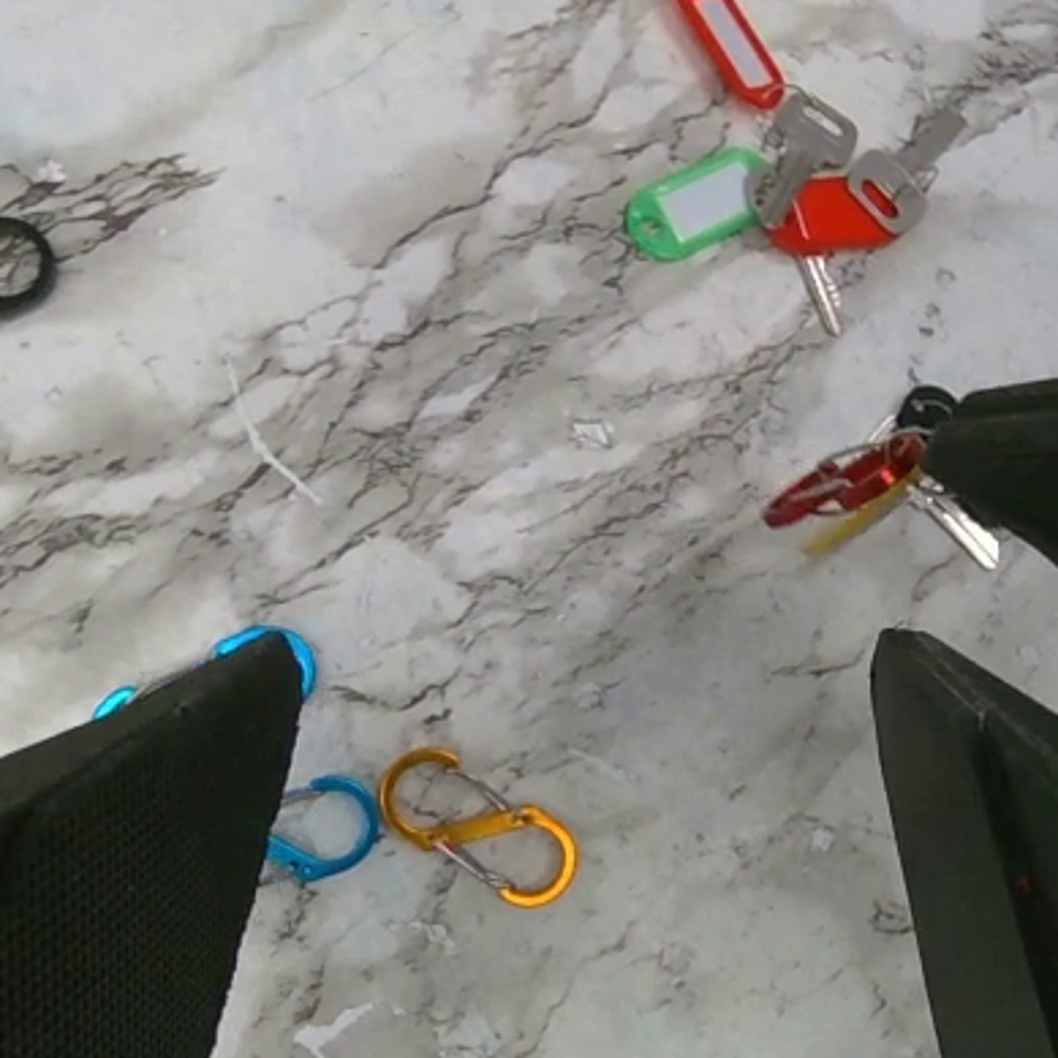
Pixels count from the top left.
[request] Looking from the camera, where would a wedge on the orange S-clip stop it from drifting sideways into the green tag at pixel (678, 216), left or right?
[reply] right
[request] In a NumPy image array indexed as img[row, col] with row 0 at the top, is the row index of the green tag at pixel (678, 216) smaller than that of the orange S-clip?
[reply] yes
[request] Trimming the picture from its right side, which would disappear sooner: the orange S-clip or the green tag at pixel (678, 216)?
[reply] the green tag
